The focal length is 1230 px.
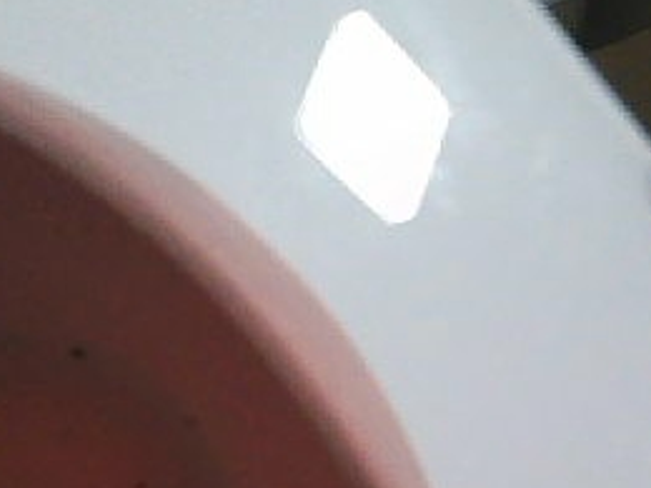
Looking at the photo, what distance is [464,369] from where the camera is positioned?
0.534 metres

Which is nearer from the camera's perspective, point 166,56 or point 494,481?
point 166,56

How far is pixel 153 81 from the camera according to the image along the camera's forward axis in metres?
0.446

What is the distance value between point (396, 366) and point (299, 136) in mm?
101

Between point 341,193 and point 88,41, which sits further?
point 341,193

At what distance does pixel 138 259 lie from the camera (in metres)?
0.142

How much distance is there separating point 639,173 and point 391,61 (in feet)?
0.678

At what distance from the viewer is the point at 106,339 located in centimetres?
15.1

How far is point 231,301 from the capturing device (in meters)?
0.134

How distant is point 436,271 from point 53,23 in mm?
198

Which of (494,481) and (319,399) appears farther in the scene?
(494,481)

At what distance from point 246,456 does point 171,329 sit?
0.018m

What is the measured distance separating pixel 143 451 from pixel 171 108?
303mm

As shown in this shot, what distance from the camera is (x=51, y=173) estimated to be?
0.136 metres

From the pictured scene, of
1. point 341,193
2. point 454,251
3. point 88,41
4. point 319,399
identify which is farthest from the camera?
point 454,251

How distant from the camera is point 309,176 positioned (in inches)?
19.34

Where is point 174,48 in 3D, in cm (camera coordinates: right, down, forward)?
(-5.4, -7.0, 45.6)

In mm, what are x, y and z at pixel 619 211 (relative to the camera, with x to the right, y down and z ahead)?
(160, -18, 662)

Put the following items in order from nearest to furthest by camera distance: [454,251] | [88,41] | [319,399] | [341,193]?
[319,399], [88,41], [341,193], [454,251]

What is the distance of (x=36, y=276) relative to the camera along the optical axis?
14.7 cm

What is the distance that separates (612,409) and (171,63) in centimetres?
29.7

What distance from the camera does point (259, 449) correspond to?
150 mm

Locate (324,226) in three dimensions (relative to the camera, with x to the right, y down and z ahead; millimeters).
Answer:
(0, -7, 490)
